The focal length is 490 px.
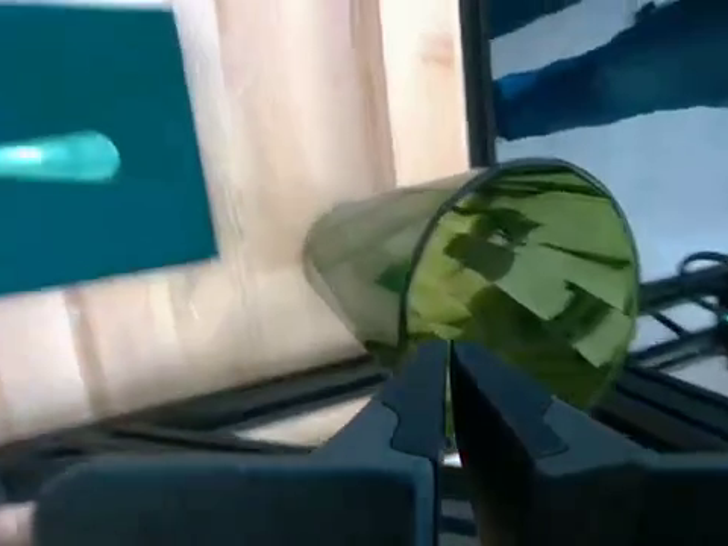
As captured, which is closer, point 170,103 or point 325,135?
point 170,103

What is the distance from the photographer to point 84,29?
218mm

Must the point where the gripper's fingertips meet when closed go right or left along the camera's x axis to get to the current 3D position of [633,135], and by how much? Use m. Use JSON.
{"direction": "right", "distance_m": 0.603}

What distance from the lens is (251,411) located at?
0.836 ft

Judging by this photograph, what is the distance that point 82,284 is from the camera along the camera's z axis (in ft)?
0.79

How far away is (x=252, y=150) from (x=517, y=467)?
0.751 ft

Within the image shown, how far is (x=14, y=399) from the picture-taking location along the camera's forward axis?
239 millimetres

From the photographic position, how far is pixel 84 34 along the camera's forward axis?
8.58 inches

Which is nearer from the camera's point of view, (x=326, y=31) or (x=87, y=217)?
(x=87, y=217)

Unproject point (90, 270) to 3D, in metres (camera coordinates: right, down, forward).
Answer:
(-0.125, -0.001, 0.237)

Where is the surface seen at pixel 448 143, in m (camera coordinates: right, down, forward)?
(0.052, -0.079, 0.295)

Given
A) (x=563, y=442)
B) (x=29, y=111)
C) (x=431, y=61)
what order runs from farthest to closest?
(x=431, y=61) → (x=29, y=111) → (x=563, y=442)

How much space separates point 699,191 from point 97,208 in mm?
1357

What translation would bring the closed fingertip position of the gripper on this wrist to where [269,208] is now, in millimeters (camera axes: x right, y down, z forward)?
(-69, -54, 157)

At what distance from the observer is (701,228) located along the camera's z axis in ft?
3.88

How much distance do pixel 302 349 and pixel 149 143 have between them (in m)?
0.13

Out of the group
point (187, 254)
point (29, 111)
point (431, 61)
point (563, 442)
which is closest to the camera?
point (563, 442)

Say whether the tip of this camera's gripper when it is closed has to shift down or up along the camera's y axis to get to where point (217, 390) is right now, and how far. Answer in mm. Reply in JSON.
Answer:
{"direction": "down", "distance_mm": 42}

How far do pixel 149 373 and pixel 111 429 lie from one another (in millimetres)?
30

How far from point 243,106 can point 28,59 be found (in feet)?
0.28

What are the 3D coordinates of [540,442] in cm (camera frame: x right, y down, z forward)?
(2.3, 2.2, 6.0)

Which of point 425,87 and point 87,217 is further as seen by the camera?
point 425,87

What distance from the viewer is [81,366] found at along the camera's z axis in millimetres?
246

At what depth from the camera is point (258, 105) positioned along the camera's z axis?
0.26 metres

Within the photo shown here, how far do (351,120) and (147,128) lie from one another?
0.333 feet

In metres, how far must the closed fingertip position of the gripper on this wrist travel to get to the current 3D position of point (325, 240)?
0.14

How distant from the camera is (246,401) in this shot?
0.844ft
